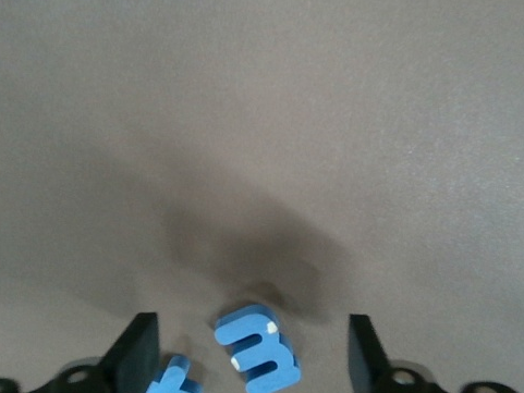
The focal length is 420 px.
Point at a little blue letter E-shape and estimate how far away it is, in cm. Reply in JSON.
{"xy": [262, 353], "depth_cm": 16.4}
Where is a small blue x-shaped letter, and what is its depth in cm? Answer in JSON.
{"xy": [172, 389], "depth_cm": 16.9}
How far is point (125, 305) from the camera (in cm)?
16.9
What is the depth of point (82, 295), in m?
0.17
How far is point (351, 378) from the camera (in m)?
0.15
